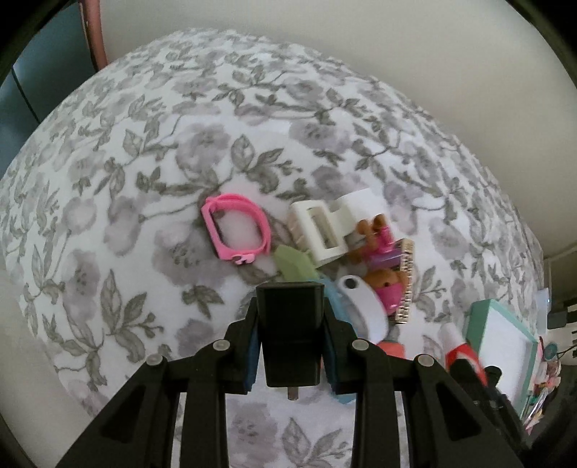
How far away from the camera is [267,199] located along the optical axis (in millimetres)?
201

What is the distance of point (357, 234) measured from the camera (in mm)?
177

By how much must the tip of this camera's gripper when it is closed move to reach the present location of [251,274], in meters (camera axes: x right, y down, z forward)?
(-0.029, -0.013, 0.047)

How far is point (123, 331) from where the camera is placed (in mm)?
141

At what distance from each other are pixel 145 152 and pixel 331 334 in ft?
0.833

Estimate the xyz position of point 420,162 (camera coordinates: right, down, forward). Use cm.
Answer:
(19.1, -12.2, 26.1)

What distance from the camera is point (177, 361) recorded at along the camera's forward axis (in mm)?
70

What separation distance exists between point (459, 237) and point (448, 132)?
0.262 metres

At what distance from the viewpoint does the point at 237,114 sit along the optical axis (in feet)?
0.764

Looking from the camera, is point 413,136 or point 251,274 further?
point 413,136

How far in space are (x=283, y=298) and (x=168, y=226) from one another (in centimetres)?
13.9

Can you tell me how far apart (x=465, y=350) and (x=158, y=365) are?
0.195 metres

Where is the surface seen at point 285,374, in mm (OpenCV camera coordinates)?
(-1, 59, 91)

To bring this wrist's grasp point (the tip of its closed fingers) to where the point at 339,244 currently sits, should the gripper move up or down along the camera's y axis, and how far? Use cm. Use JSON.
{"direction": "up", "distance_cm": 3.7}

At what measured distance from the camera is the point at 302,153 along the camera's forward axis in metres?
0.226

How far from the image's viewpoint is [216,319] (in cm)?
16.1

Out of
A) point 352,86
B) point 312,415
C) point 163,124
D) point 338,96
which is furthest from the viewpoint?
point 352,86

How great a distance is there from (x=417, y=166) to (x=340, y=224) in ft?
0.591

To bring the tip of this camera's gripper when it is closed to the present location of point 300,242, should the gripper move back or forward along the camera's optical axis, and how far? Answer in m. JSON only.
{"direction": "forward", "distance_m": 0.048}

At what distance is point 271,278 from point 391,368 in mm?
129

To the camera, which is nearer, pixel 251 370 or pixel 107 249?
pixel 251 370

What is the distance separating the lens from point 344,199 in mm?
186

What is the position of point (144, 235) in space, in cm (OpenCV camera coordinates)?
(-12.9, -1.0, 17.0)

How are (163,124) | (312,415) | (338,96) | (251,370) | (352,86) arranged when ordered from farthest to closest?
(352,86) → (338,96) → (163,124) → (312,415) → (251,370)

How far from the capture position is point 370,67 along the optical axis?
1.101 ft

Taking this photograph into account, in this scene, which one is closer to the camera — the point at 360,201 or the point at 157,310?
the point at 157,310

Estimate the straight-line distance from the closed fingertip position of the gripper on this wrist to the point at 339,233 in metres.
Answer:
0.079
